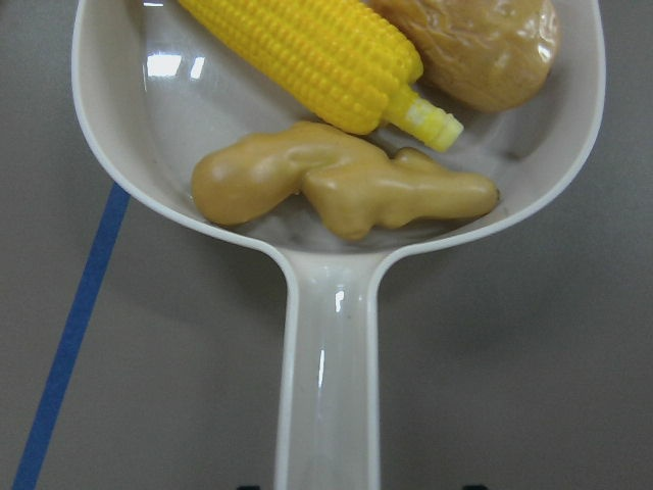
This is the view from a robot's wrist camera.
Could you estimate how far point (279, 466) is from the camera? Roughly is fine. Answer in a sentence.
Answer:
In this image, the depth of point (279, 466) is roughly 0.15 m.
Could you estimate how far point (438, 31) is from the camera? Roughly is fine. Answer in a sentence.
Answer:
In this image, the depth of point (438, 31) is roughly 0.19 m.
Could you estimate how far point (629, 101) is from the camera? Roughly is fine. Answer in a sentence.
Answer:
In this image, the depth of point (629, 101) is roughly 0.24 m.
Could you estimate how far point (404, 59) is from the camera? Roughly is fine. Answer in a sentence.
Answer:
In this image, the depth of point (404, 59) is roughly 0.19 m.
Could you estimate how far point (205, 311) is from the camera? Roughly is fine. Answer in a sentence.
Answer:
In this image, the depth of point (205, 311) is roughly 0.22 m.
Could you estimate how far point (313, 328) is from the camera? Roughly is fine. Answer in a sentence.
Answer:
In this image, the depth of point (313, 328) is roughly 0.16 m.
